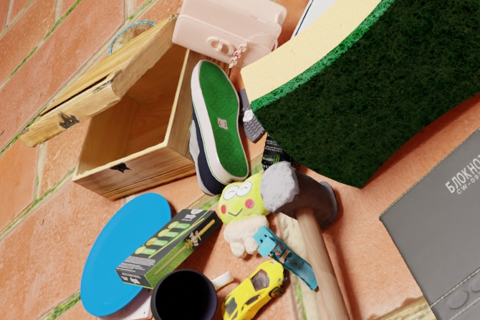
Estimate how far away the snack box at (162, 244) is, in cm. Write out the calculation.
Edges: (127, 283), (213, 210)
Real span across the view ≈ 16.4 cm
Span in the image = √((213 − 127)² + (283 − 210)²) = 113 px
Focal length ≈ 660 px
Distance from the camera = focal length × real span ÷ span in the image = 660 × 16.4 ÷ 113 = 95.8 cm
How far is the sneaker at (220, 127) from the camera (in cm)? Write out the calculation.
Edges: (201, 59), (221, 192)
Real span across the view ≈ 20.8 cm
Span in the image = √((221 − 201)² + (192 − 59)²) = 134 px
Distance from the camera = focal length × real span ÷ span in the image = 660 × 20.8 ÷ 134 = 102.4 cm
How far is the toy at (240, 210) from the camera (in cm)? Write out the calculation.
Edges: (238, 182), (251, 256)
Real span across the view ≈ 10.3 cm
Span in the image = √((251 − 238)² + (256 − 182)²) = 75 px
Distance from the camera = focal length × real span ÷ span in the image = 660 × 10.3 ÷ 75 = 90.6 cm
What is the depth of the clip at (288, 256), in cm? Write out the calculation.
Edges: (254, 233), (318, 289)
Real span across the view ≈ 10.3 cm
Span in the image = √((318 − 254)² + (289 − 233)²) = 85 px
Distance from the camera = focal length × real span ÷ span in the image = 660 × 10.3 ÷ 85 = 80.0 cm
